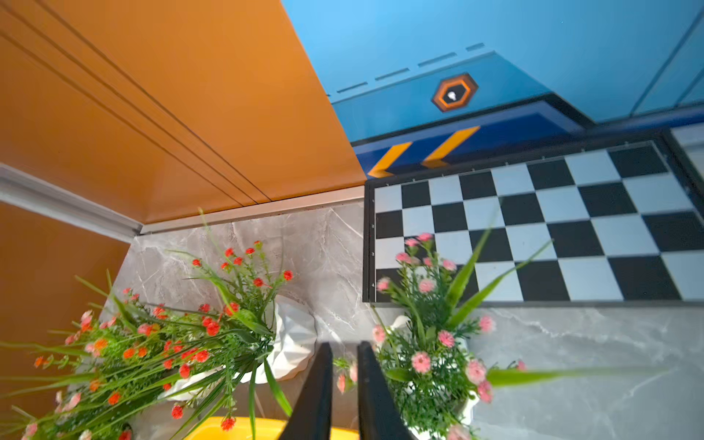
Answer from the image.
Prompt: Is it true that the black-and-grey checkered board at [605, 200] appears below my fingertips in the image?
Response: no

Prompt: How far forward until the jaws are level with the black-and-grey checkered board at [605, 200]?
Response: 16.0 centimetres

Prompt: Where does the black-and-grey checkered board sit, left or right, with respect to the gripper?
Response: right

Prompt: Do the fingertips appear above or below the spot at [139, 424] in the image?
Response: above

